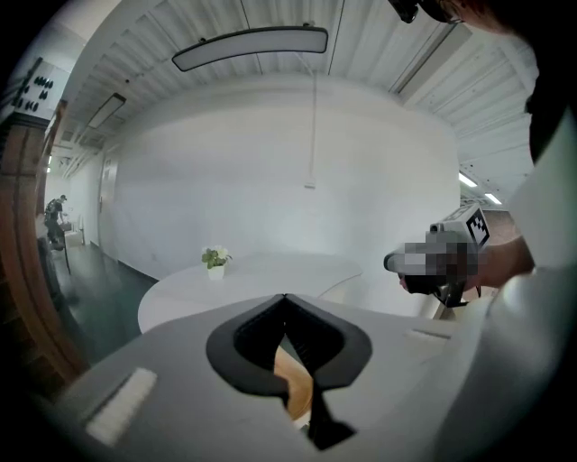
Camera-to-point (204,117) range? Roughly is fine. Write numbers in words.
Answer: one thousand ninety-eight millimetres
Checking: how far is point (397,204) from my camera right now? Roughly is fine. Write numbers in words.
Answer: one thousand sixty-nine millimetres
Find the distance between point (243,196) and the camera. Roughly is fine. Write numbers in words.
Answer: one thousand one hundred fifty-six millimetres
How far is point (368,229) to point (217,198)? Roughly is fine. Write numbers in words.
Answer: one thousand four hundred four millimetres
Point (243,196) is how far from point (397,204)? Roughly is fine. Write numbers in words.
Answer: one thousand four hundred twenty-seven millimetres
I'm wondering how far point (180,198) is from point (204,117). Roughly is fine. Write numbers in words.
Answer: nine hundred twenty-six millimetres
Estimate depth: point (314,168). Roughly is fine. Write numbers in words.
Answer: one thousand ninety-six millimetres
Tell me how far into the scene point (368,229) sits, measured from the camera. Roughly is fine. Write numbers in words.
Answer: one thousand one hundred eleven millimetres
